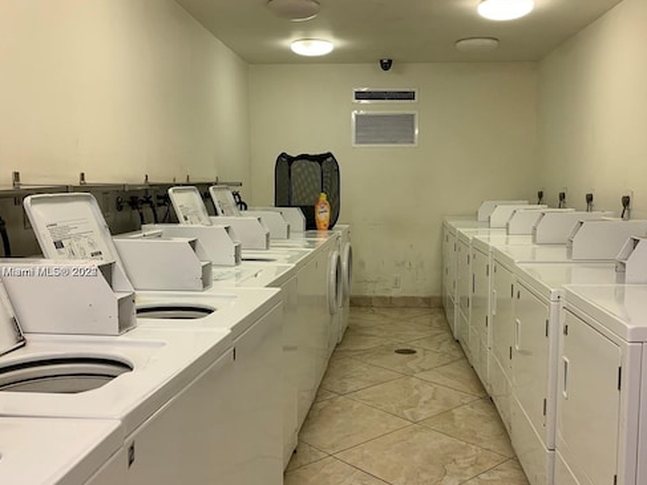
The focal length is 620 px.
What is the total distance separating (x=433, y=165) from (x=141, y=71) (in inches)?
133

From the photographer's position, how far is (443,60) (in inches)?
233

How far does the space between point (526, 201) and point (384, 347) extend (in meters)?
2.20

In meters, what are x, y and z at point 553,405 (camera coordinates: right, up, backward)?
(0.79, -0.56, -2.10)

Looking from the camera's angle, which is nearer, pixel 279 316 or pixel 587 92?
pixel 279 316

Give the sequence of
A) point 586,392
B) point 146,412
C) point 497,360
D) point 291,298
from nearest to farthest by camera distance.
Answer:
point 146,412 < point 586,392 < point 291,298 < point 497,360

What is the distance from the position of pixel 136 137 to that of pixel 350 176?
3086mm

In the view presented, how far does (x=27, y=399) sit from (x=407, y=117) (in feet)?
17.7

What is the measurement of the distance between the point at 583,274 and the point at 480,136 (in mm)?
3885

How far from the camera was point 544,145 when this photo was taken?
5677mm

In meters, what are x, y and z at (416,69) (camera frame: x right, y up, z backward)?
(0.90, 1.65, -6.03)

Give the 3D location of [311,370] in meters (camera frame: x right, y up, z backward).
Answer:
(-0.06, -0.66, -3.19)

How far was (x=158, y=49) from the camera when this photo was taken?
3.70 metres

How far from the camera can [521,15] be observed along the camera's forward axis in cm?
391

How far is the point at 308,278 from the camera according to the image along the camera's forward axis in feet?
10.2

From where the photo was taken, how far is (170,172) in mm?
3863

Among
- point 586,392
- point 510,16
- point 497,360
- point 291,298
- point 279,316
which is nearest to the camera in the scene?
point 586,392

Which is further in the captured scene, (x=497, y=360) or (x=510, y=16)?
(x=510, y=16)

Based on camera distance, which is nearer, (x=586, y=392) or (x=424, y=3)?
(x=586, y=392)

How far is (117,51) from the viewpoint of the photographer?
124 inches

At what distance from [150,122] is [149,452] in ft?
9.16

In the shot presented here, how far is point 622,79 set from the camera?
380 cm

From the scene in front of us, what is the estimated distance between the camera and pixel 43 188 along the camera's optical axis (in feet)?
7.65
